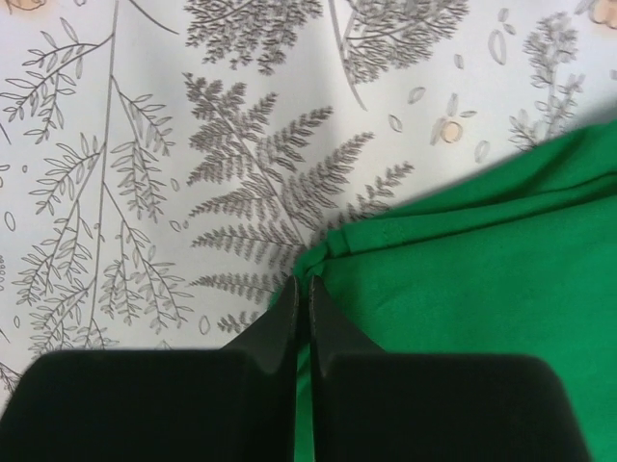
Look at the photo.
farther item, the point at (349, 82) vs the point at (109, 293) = the point at (109, 293)
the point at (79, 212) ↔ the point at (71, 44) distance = 0.062 metres
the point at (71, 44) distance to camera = 0.133 metres
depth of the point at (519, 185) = 0.141 metres
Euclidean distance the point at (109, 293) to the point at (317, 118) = 0.115 metres
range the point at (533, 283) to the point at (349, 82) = 0.101 metres
